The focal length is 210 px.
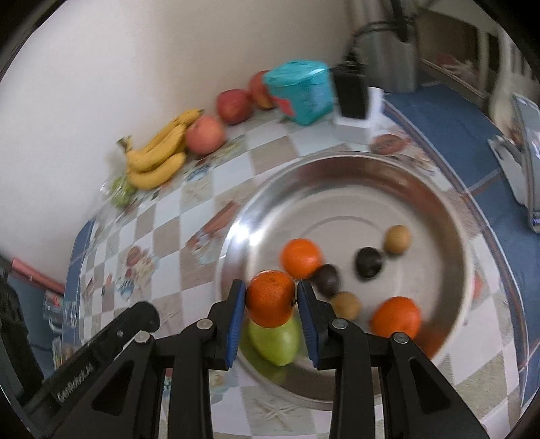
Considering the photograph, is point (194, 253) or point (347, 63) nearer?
point (347, 63)

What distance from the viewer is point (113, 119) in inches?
13.35

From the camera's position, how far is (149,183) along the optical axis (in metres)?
0.365

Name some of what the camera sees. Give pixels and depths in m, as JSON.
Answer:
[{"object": "green pear", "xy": [275, 341], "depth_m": 0.144}]

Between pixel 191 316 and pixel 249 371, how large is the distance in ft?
0.366

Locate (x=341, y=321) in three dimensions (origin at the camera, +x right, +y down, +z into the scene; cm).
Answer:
(3.0, 3.7, 7.7)

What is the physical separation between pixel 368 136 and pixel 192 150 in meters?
0.288

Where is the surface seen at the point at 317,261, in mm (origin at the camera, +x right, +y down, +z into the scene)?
(40, 25, 169)

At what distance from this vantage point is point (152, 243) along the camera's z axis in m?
0.307

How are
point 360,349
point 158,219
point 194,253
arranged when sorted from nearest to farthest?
point 360,349 < point 194,253 < point 158,219

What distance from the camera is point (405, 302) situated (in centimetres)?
12.0

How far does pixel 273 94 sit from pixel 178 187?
0.224m

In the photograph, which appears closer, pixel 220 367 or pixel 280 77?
pixel 220 367

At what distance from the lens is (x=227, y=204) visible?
0.886ft

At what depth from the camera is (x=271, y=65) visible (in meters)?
0.333

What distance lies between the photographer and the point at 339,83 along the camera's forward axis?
6.89 inches

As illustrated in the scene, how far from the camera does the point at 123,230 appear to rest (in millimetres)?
373

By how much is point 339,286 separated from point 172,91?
47.5cm
